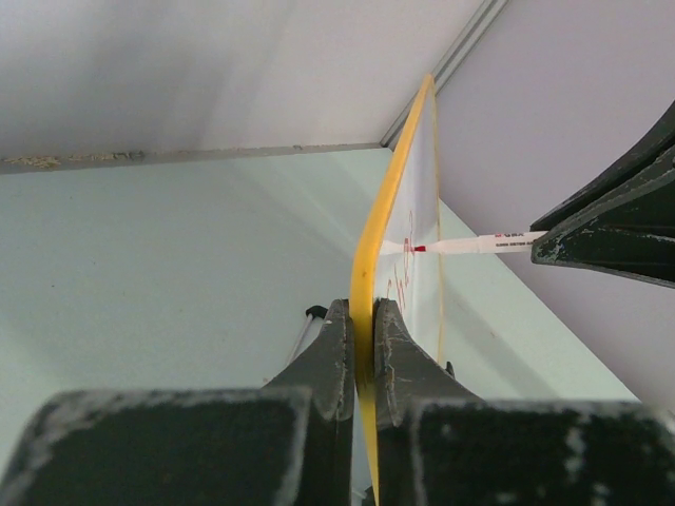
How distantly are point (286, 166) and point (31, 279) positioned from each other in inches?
14.30

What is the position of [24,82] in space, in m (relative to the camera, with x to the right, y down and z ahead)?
(-0.245, -0.134, 0.376)

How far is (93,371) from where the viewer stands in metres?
0.31

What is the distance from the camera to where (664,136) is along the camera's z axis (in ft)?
0.66

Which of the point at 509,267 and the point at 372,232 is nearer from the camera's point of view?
the point at 372,232

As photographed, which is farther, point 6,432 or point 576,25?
point 576,25

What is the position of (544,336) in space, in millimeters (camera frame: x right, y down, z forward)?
(338, 137, 712)

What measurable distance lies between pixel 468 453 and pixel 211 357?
0.36m

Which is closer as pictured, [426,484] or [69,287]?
[426,484]

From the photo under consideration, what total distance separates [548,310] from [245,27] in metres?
0.67

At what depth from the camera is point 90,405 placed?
0.117 feet

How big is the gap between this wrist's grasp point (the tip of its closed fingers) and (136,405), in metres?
0.12

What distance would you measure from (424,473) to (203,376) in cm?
34.3

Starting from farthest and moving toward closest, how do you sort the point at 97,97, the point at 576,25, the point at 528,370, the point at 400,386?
the point at 576,25 > the point at 528,370 > the point at 97,97 > the point at 400,386

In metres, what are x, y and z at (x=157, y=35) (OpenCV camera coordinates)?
(-0.160, -0.195, 0.419)

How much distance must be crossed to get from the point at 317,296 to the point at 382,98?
443 mm

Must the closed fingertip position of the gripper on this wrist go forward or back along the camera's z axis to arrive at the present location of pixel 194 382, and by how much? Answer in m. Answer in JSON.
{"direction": "forward", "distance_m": 0.193}

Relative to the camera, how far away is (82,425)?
0.04 metres

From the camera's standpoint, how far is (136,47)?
1.358ft

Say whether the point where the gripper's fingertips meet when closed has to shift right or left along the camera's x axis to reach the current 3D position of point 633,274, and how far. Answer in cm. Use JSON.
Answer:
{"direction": "right", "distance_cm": 13.7}

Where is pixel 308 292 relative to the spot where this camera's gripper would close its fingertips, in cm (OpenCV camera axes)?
(-4.0, 2.2, 32.9)

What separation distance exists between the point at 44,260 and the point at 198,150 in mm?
260

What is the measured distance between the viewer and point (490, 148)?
0.82 metres

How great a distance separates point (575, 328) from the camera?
809mm

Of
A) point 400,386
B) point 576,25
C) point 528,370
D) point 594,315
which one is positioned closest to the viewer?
point 400,386

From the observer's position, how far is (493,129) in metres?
0.81

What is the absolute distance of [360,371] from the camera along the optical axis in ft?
0.29
